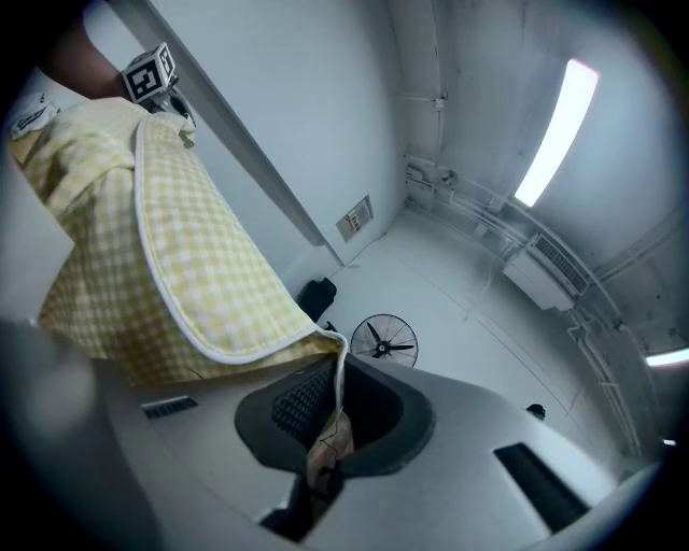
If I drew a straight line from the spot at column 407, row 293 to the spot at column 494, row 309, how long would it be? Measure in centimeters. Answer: Roughly 129.9 cm in a straight line.
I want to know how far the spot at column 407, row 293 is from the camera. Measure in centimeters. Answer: Depth: 222.7 cm.
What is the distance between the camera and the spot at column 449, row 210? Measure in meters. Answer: 2.125 m.
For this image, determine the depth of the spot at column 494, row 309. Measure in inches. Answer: 69.7 in.
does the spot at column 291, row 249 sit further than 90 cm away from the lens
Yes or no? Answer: Yes
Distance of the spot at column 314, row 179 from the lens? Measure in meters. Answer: Somewhere near 1.283 m.
